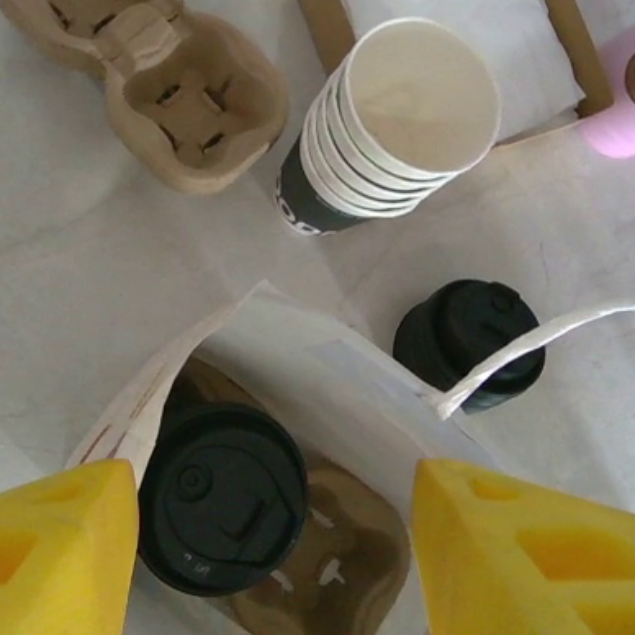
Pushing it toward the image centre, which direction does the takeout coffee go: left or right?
Right.

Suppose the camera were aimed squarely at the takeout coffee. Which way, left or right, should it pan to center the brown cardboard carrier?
Right.

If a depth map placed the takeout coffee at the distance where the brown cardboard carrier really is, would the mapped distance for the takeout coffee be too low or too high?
Too high.

